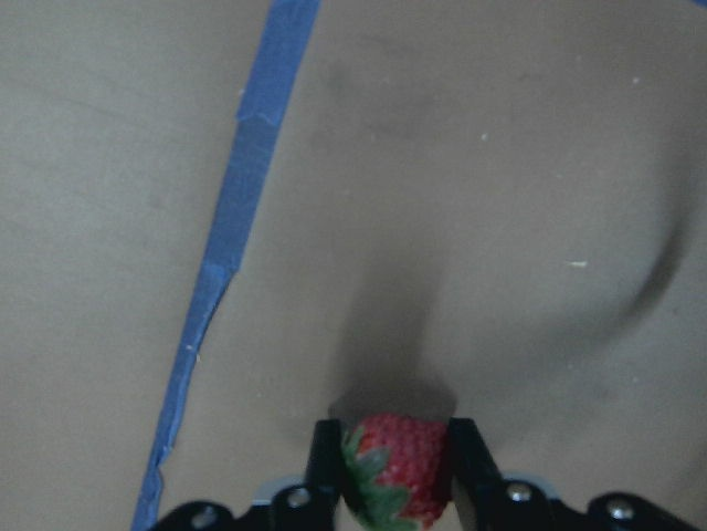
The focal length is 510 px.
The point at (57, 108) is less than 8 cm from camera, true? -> No.
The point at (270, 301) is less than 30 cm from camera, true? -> Yes.
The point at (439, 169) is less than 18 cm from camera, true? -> Yes.
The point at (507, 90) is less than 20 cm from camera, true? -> Yes.
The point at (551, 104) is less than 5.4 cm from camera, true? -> No.
